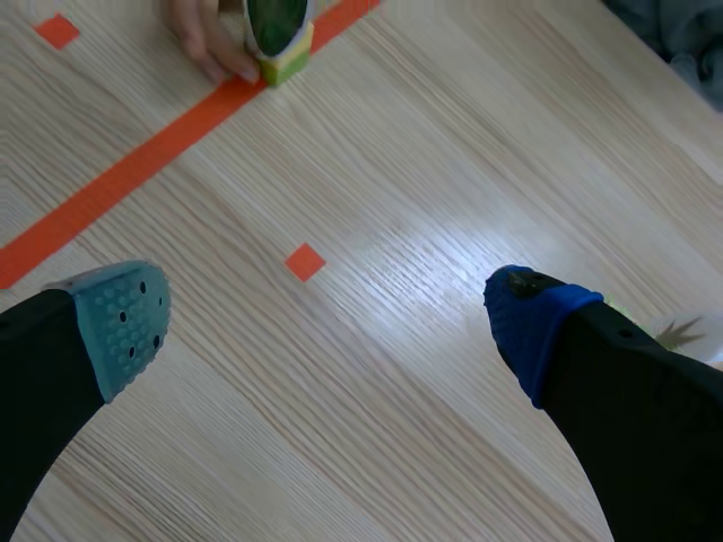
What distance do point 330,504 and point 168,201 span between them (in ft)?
0.688

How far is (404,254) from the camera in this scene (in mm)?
310

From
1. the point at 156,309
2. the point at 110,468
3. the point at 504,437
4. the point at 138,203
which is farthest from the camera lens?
the point at 504,437

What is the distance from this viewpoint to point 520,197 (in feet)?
1.139

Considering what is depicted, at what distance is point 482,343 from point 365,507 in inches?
5.16

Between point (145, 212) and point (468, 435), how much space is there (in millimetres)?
251

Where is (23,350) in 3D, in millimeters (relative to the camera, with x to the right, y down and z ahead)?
(-61, 14, 77)

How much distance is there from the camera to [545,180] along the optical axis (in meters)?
0.358

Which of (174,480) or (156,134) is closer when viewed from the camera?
(174,480)

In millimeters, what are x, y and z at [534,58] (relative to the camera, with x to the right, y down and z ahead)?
(148, -187, 388)

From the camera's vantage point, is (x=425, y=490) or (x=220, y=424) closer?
(x=220, y=424)

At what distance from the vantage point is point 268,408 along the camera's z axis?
10.37 inches

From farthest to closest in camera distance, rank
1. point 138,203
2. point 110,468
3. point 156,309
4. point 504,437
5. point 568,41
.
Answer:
point 568,41, point 504,437, point 138,203, point 110,468, point 156,309

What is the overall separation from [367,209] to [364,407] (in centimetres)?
13.3

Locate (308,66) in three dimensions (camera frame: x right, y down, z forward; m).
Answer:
(-0.044, -0.151, 0.327)

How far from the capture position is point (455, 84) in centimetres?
35.8

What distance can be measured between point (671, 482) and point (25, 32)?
0.386m

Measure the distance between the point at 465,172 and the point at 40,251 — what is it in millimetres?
286

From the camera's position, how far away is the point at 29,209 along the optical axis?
0.255 metres

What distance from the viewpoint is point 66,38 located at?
284 mm

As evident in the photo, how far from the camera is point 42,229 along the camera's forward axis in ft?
0.832

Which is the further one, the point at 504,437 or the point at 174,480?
the point at 504,437

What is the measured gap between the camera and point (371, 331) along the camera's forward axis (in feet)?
0.956
